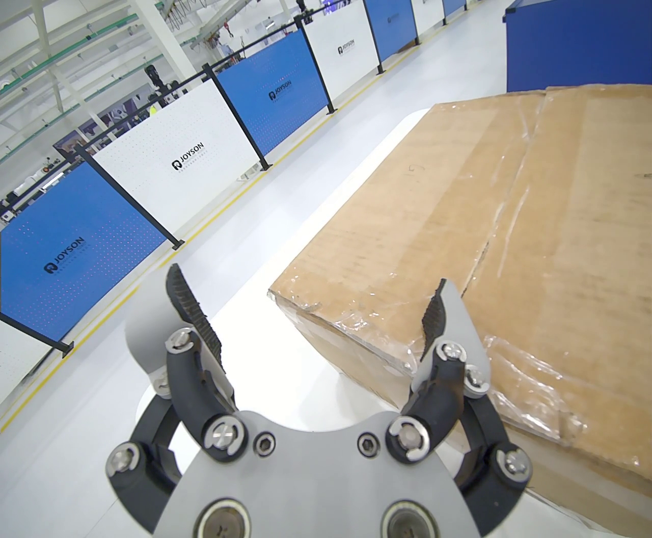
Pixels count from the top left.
depth from camera for point 310,137
Use meters. Number only. 3.16
Work out how far point 472,63 is from the camera's viewpoint. Use meters. Number only. 2.79
I need to know which of point 425,70 and point 221,224 is farther from the camera. point 425,70
Between point 278,220 and point 98,518, which is further from where the shot was taken? point 278,220
From this vantage point, how far off is point 136,162 (meters)? Number only. 2.14
What's the straight distance from point 310,137 over to point 472,63 (meters)? Number only. 2.18
distance point 136,162 and point 221,224
Use meters. Number only. 0.91
Taking depth into account, what's the distance between point 425,70 and point 278,220 (meters)? Number only. 3.20
